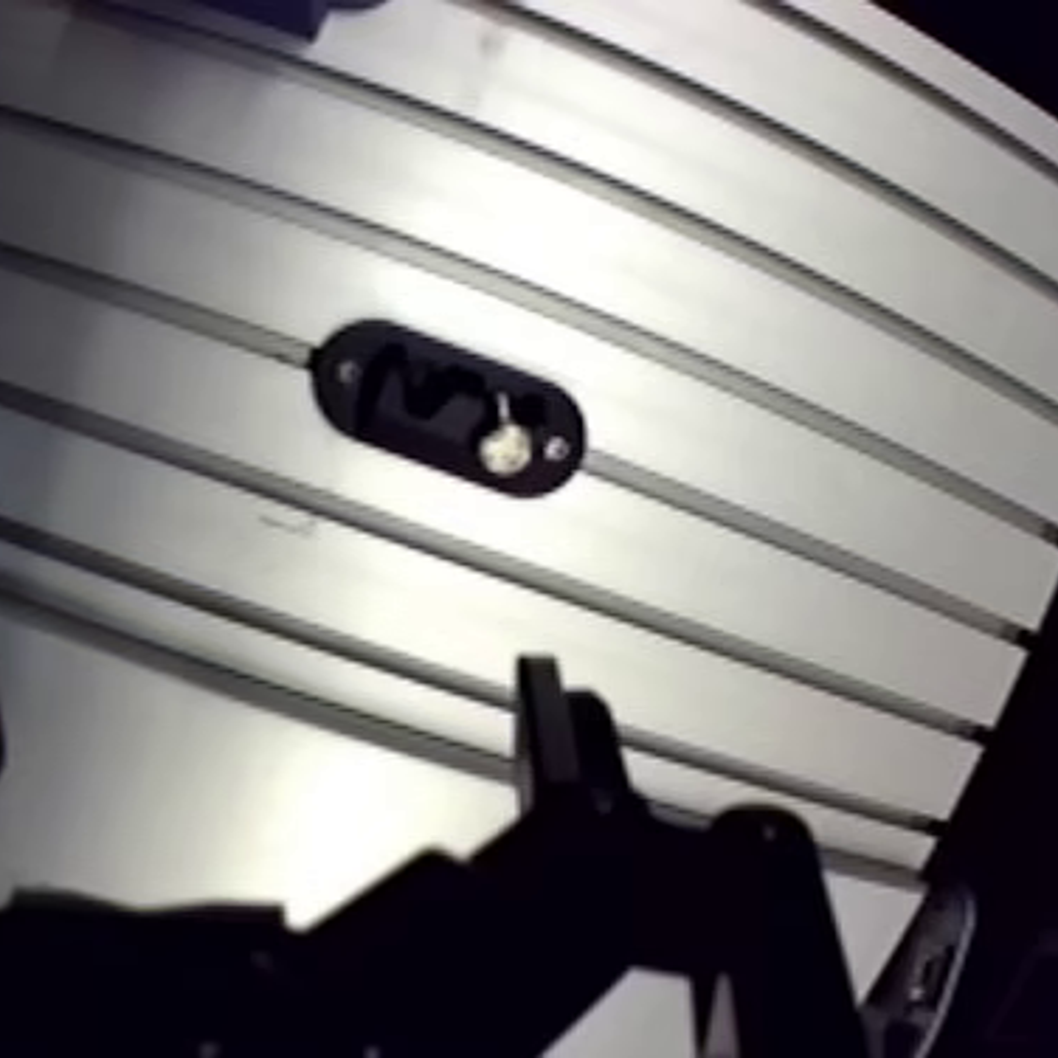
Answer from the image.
Okay, and how long is the black oval holder plate @ (409, 392), in mm?
Answer: 105
the black oval holder plate @ (409, 392) how wide
Measure in mm.
Answer: 44
At what distance from the camera does the black oval holder plate @ (409, 392) appear, in mm?
Answer: 385
